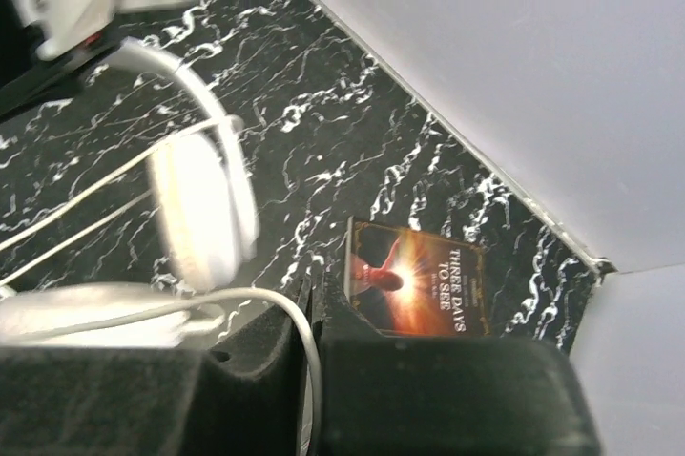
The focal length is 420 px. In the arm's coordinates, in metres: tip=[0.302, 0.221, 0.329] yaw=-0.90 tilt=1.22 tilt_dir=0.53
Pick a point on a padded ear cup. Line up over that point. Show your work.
Padded ear cup: pixel (197, 221)
Going straight down, the gripper lands at: (213, 338)
Error right in the picture ~ -0.039 m
Error up in the picture ~ 0.038 m
Picture right, in the arm's axes = (cos(yaw), sin(yaw)) = (cos(-0.90), sin(-0.90)) = (0.622, -0.783)
Picture up, in the arm's axes = (-sin(yaw), cos(yaw)) = (0.783, 0.622)
Move = error right * picture right + error up * picture up = -0.039 * (0.622, -0.783) + 0.038 * (0.783, 0.622) = (0.005, 0.054) m
New position = tip + move = (0.302, 0.221) + (0.005, 0.054) = (0.307, 0.275) m
Distance to move = sqrt(0.005**2 + 0.054**2) = 0.054 m
Lined up to begin with (within 0.02 m)? 0.054 >= 0.02, so no
